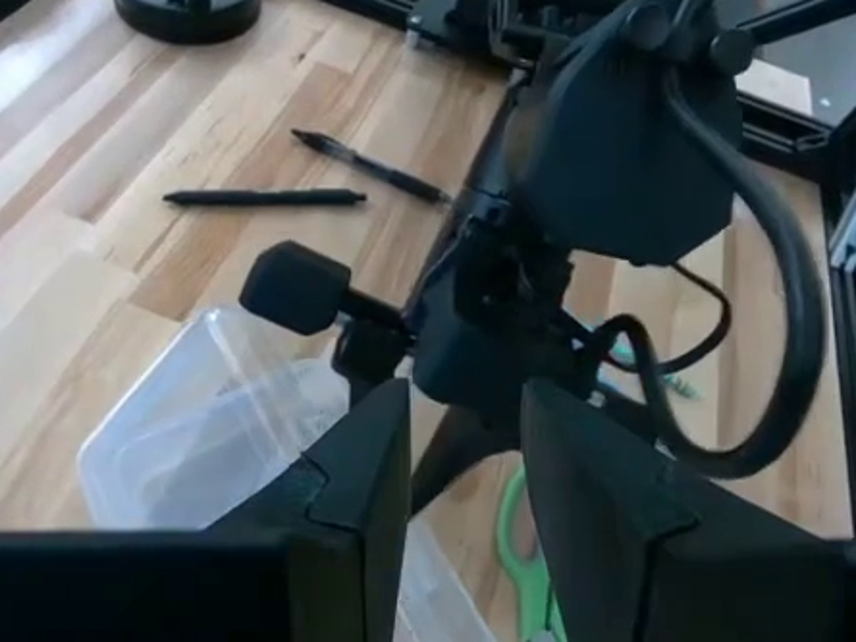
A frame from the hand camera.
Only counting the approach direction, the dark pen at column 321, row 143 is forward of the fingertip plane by 42 cm.
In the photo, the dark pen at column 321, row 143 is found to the left of the gripper.
